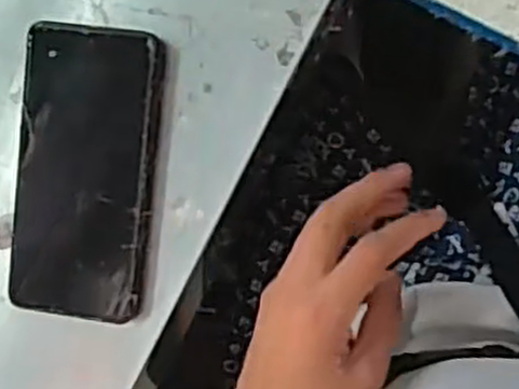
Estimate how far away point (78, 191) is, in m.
0.462
